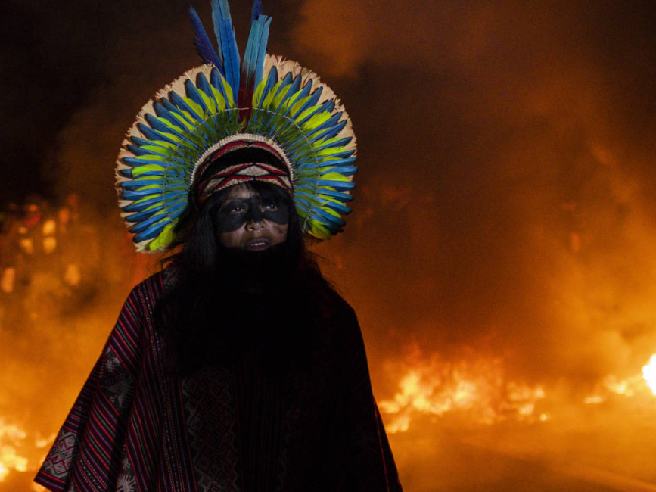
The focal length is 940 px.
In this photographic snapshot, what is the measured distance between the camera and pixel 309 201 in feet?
8.80

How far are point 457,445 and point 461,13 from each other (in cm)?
378

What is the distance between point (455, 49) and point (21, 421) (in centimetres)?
473

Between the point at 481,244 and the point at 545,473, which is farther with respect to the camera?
the point at 481,244

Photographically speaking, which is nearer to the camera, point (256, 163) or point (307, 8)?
point (256, 163)

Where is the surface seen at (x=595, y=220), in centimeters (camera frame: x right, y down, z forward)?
(265, -25, 959)

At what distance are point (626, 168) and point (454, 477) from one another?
5500 mm

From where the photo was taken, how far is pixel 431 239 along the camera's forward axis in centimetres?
861

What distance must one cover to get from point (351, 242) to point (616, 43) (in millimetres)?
3485

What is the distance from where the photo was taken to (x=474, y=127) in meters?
8.51

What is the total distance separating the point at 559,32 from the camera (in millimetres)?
8922

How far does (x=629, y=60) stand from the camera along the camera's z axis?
9774 millimetres

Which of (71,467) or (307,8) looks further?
(307,8)

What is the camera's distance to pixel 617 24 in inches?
375

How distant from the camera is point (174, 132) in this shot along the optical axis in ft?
8.23

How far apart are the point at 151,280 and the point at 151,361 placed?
0.23 metres

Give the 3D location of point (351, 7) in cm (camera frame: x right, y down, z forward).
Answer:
(19, -198, 783)

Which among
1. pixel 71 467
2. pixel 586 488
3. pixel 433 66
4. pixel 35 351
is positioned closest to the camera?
pixel 71 467

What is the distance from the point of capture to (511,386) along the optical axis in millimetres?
7958

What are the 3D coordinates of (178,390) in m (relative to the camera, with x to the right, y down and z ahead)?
(-0.35, 0.34, 2.22)

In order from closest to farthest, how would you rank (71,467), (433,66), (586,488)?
(71,467) < (586,488) < (433,66)

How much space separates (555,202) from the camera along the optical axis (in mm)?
9008

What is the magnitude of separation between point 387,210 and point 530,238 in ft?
4.64
